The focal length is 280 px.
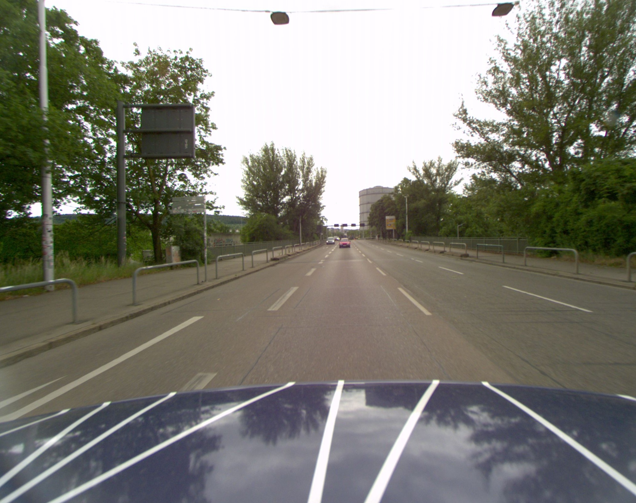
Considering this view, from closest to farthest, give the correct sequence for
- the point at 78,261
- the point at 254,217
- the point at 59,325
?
the point at 59,325 < the point at 78,261 < the point at 254,217

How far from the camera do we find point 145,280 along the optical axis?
12.3m

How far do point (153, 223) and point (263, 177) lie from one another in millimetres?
37478

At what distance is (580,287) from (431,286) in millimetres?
4473

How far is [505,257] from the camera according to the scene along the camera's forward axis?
16.5 m

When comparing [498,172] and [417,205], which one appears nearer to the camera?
[498,172]

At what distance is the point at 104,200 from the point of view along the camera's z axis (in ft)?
59.7

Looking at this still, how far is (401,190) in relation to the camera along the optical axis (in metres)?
62.9

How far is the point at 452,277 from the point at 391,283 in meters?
2.93

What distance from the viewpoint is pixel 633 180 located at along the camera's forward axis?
9.59 meters

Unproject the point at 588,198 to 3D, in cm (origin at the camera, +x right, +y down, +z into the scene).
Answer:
(1178, -229, 1112)

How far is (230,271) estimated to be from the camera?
1514 centimetres

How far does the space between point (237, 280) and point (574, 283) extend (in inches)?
489

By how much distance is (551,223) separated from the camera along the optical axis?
15206 millimetres

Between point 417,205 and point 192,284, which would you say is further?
point 417,205

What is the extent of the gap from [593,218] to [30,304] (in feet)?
71.0

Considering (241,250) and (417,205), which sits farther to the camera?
(417,205)

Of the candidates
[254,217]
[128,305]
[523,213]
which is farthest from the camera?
[254,217]

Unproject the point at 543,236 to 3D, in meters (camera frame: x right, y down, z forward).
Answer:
(14.06, -0.94, 16.21)

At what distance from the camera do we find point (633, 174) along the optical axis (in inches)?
378

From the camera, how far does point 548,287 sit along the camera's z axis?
8093 millimetres

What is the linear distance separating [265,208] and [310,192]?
9.67 m

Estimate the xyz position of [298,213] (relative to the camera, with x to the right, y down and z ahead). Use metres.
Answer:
(-3.49, -7.37, 54.40)
